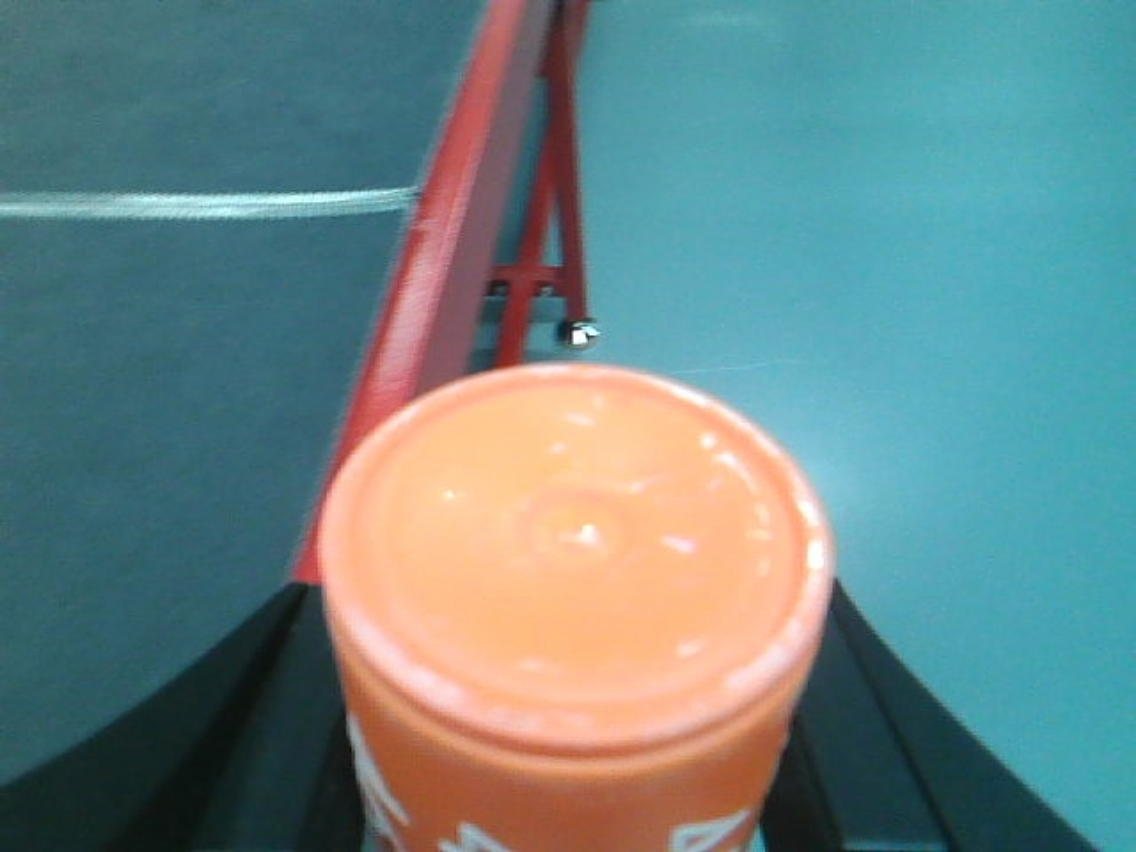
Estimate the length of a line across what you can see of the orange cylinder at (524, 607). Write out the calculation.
Real size ≈ 4.8 cm
Opposite edges: (325, 607), (826, 607)
Size in pixels = 826 - 325 = 501 px
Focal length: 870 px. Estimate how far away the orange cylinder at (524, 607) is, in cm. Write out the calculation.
Distance = focal length · real size / size in pixels = 870 · 4.8 / 501 = 8.3 cm
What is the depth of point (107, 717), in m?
0.389
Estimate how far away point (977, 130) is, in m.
1.845
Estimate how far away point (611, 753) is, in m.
0.076
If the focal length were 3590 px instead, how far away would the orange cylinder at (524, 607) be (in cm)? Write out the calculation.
Distance = focal length · real size / size in pixels = 3590 · 4.8 / 501 = 34.4 cm
